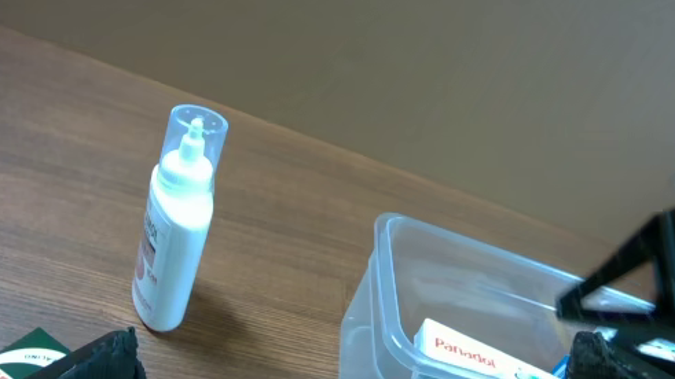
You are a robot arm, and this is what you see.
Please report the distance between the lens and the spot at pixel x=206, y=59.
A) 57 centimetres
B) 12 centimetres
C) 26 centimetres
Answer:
A) 57 centimetres
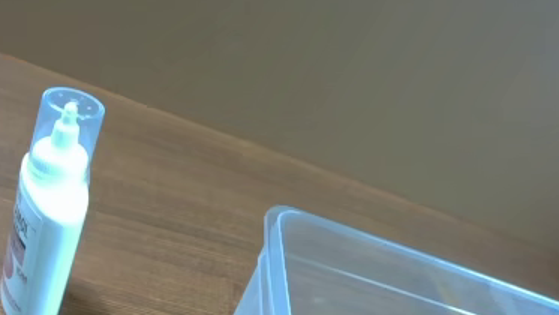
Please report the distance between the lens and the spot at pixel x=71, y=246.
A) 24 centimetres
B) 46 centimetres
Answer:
A) 24 centimetres
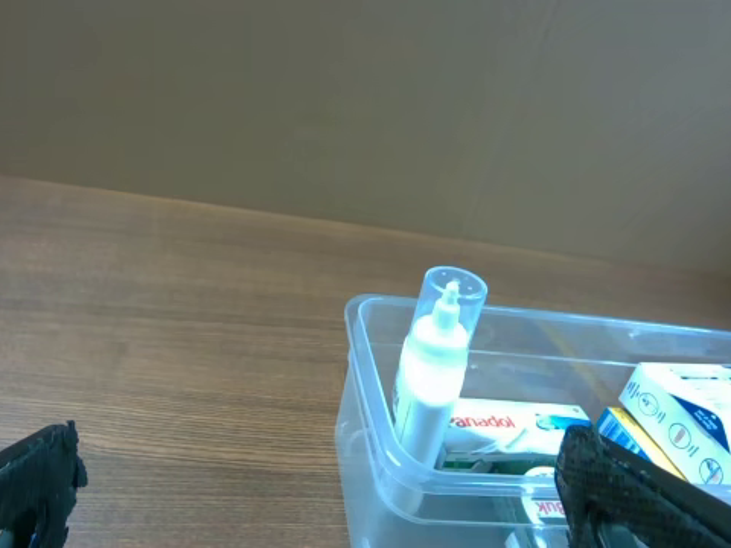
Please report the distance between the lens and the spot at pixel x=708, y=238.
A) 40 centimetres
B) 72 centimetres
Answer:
B) 72 centimetres
